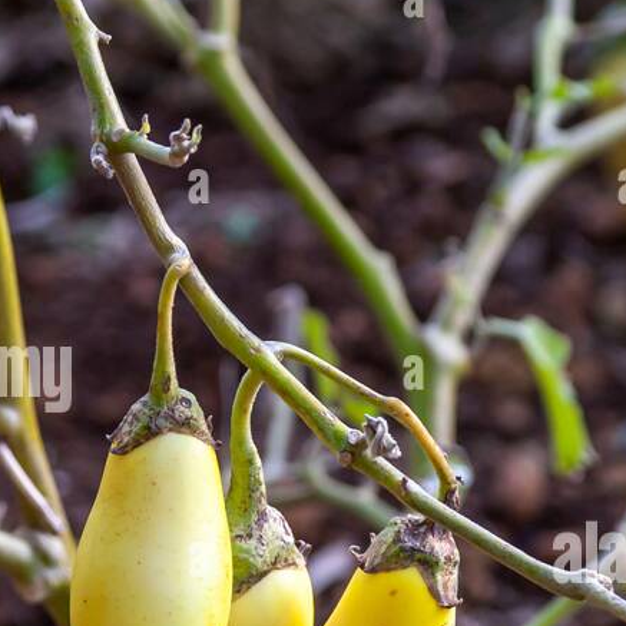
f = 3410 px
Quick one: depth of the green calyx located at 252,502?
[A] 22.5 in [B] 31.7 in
[A] 22.5 in

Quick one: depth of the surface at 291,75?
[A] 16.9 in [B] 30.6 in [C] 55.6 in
[C] 55.6 in

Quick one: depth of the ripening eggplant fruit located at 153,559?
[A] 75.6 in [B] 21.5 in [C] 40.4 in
[B] 21.5 in

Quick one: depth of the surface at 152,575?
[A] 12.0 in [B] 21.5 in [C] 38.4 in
[B] 21.5 in

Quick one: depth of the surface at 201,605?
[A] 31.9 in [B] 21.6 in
[B] 21.6 in

